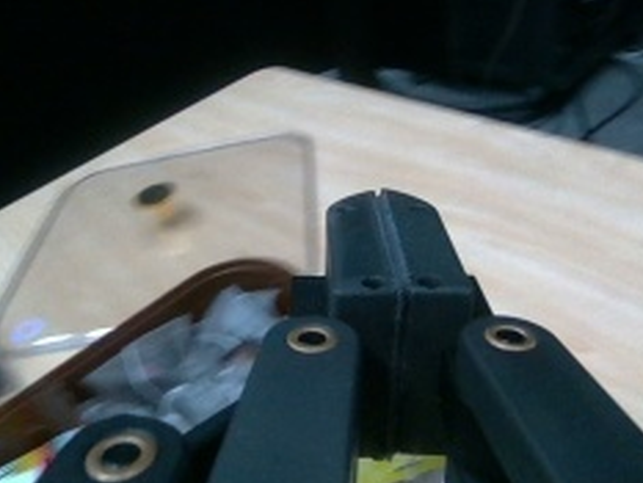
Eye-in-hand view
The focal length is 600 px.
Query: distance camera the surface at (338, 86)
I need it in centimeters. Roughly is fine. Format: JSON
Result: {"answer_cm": 66}
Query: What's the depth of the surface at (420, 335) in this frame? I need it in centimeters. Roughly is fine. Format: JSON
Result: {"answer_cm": 8}
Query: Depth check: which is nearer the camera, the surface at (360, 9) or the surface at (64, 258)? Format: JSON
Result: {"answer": "surface at (64, 258)"}
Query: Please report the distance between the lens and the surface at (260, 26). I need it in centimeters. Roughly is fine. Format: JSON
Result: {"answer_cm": 144}
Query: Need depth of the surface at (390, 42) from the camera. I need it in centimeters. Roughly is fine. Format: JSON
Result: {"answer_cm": 164}
